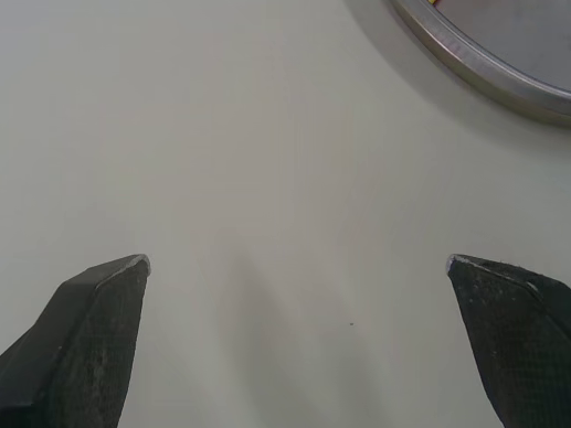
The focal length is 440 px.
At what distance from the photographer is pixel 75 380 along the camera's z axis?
6.0 cm

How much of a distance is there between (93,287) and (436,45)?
0.507ft

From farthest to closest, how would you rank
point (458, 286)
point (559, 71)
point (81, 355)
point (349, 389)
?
1. point (559, 71)
2. point (349, 389)
3. point (458, 286)
4. point (81, 355)

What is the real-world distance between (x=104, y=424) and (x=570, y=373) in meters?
0.073

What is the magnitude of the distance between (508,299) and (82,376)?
7.4 cm

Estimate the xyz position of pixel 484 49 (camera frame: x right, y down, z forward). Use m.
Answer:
(0.075, -0.062, 0.168)

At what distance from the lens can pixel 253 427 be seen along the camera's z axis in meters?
0.146

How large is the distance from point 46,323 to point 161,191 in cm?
11.4

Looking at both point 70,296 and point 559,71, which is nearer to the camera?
point 70,296

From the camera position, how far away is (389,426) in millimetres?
140

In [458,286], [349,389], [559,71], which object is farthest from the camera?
[559,71]

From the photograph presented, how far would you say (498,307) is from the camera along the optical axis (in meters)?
0.083

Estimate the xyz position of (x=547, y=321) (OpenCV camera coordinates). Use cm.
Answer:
(4.1, 1.7, 6.9)

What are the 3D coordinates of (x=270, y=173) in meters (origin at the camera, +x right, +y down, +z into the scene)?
(-0.006, -0.016, 0.171)

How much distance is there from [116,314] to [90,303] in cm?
1.1

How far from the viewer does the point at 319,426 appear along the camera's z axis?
0.144 meters

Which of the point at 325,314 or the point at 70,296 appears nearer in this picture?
the point at 70,296

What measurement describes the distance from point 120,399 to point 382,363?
0.095 m

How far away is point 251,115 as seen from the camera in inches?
7.05

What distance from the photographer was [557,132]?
0.541 feet

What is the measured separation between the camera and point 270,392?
149 millimetres

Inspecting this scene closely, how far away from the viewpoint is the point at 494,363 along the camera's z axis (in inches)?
3.29

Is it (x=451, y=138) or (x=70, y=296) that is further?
(x=451, y=138)
